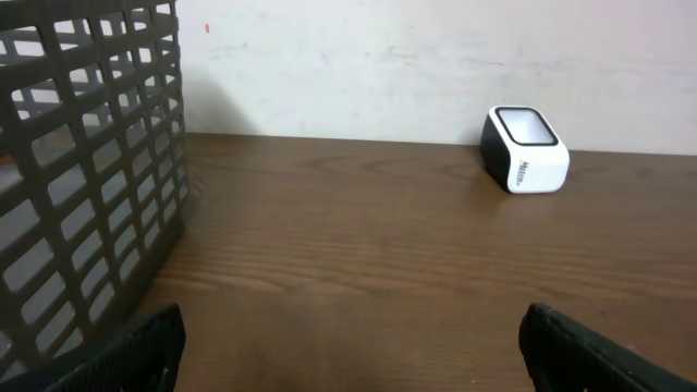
Can you see if the basket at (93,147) is left of the fingertips? Reply YES or NO.
Answer:
YES.
I'd like the distance from the camera to the basket.
Answer:
20.0 centimeters.
